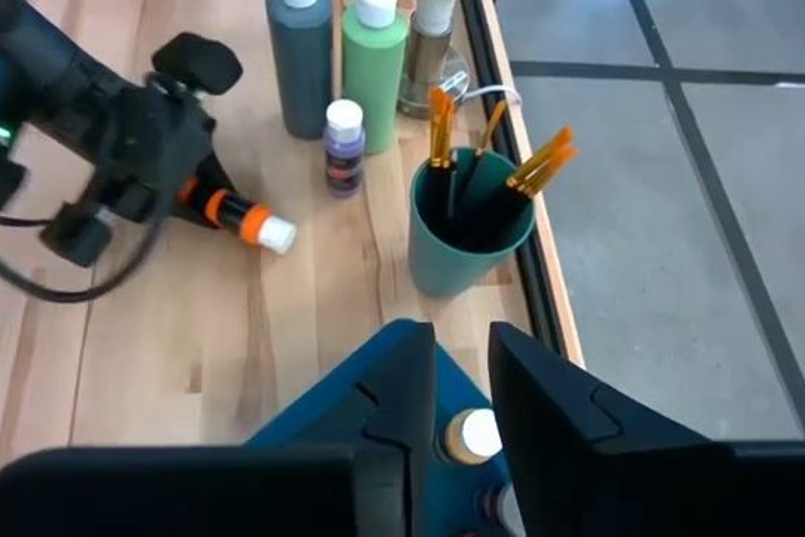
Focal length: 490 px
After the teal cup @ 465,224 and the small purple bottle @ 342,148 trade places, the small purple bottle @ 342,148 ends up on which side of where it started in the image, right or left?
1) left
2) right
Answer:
2)
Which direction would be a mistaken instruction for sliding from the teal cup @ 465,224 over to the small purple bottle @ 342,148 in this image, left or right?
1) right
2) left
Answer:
1)
